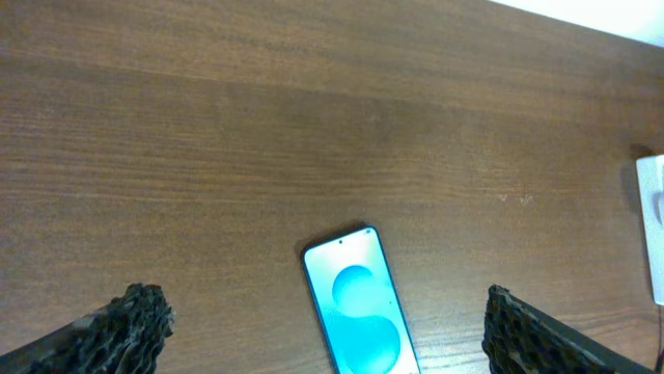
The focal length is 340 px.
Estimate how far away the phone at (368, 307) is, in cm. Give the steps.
Physical span ≈ 7.5 cm
Opposite edges: (321, 322), (398, 298)
Span in pixels = √((398 − 321)² + (322 − 298)²) = 81 px
Depth = focal length × physical span / span in pixels = 340 × 7.5 / 81 = 31.5 cm
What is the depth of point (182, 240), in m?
0.263
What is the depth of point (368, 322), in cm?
29.9
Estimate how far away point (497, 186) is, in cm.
38.6
